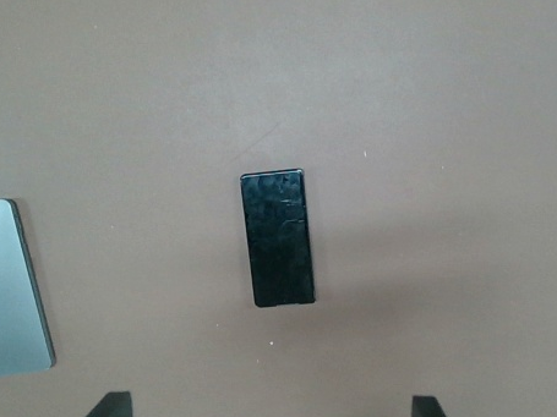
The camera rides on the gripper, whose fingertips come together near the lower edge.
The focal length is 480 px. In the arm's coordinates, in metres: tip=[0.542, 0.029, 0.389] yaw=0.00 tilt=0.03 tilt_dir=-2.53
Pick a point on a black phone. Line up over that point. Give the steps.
Black phone: at (273, 195)
Where the gripper would land: (304, 240)
Error right in the picture ≈ -0.035 m
Error up in the picture ≈ 0.053 m
Picture right, in the arm's axes = (cos(yaw), sin(yaw)) = (cos(0.00), sin(0.00)) = (1.000, 0.000)
Picture up, in the arm's axes = (-sin(yaw), cos(yaw)) = (0.000, 1.000)
Move = error right × picture right + error up × picture up = -0.035 × (1.000, 0.000) + 0.053 × (0.000, 1.000) = (-0.035, 0.053) m
Target = tip + move = (0.542, 0.029) + (-0.035, 0.053) = (0.507, 0.082) m
Length of the move = √((-0.035)² + 0.053²) = 0.064 m
Lined up before the move (within 0.02 m)? 0.064 ≥ 0.02, so no
